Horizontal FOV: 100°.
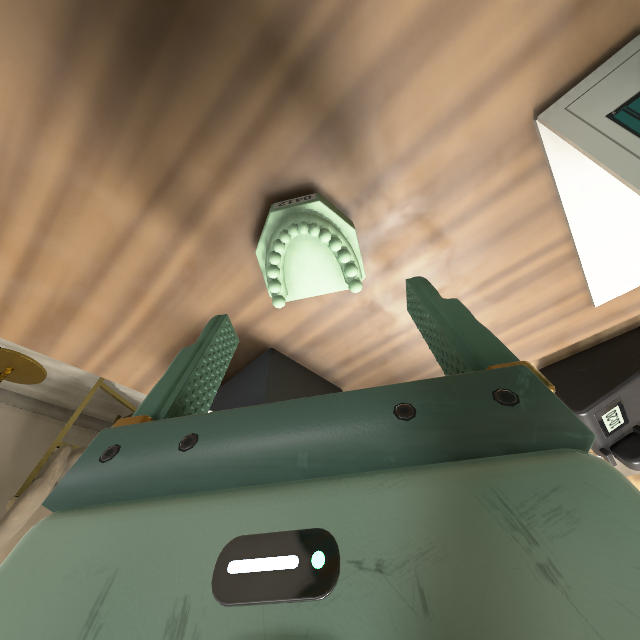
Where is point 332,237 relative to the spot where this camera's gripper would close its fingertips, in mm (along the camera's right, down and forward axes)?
(10, -47, 15)

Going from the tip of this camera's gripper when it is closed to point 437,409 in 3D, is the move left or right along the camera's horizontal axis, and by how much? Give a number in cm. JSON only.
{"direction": "right", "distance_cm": 2.7}

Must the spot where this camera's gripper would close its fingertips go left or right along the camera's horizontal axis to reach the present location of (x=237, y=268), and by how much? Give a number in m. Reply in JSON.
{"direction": "left", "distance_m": 0.063}

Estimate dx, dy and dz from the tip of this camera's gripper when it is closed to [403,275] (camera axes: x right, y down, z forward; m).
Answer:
(0.070, -0.032, 0.065)

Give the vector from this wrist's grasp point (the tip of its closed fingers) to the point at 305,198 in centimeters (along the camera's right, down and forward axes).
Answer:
(-0.7, -7.2, 1.5)

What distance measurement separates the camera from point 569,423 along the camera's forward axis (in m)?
0.05

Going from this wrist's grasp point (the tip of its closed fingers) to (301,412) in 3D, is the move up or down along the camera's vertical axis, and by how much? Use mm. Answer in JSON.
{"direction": "down", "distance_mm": 27}

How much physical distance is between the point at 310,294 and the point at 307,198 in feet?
0.23

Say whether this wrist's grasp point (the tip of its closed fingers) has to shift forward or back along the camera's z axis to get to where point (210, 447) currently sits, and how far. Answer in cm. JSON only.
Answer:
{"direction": "back", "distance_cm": 9.3}

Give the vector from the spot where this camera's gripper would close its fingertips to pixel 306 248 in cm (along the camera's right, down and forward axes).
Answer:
(-0.7, -4.4, 2.9)

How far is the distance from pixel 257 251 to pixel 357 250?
0.07 metres

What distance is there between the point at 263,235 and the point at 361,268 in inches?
2.85

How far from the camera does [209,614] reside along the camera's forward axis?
0.118 feet

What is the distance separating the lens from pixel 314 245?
18.0 centimetres

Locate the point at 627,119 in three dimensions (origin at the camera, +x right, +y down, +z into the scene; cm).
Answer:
(14.6, -9.5, 12.6)

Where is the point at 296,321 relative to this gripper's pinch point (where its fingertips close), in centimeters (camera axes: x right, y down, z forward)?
(-2.0, 0.6, 9.3)

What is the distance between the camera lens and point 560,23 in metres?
0.13

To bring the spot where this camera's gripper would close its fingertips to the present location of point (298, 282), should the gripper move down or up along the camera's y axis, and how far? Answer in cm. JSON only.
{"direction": "up", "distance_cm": 2.3}

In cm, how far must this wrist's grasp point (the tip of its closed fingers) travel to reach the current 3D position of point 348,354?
13.6

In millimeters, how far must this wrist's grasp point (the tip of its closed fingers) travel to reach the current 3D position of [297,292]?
57
